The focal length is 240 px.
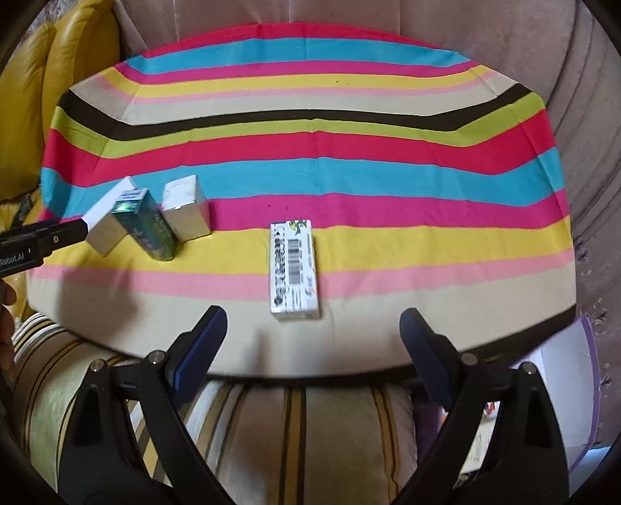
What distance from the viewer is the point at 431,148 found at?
0.311 metres

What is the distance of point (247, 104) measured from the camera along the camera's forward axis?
14.43 inches

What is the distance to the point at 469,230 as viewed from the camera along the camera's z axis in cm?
22.5

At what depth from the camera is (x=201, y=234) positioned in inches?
8.11

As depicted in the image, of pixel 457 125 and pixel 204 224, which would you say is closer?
pixel 204 224

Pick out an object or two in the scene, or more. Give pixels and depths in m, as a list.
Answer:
- striped cloth (349, 175): 0.263 m
- barcode box (294, 268): 0.166 m

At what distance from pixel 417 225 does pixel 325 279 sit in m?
0.110

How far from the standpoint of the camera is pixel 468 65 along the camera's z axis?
34.3 cm

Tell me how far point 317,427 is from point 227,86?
1.758 ft

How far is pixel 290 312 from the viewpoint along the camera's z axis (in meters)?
0.153

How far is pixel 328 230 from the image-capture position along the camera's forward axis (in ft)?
0.712

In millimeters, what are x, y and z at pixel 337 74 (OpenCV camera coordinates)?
(47, -348, 405)

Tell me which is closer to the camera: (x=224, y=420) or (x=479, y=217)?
(x=224, y=420)

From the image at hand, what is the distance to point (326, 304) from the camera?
0.586 ft

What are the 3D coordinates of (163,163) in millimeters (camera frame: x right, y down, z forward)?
(-213, -111, 277)

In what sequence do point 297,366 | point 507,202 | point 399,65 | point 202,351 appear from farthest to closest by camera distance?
point 399,65 → point 507,202 → point 297,366 → point 202,351

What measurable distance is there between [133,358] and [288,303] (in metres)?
0.151

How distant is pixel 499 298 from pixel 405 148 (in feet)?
0.760
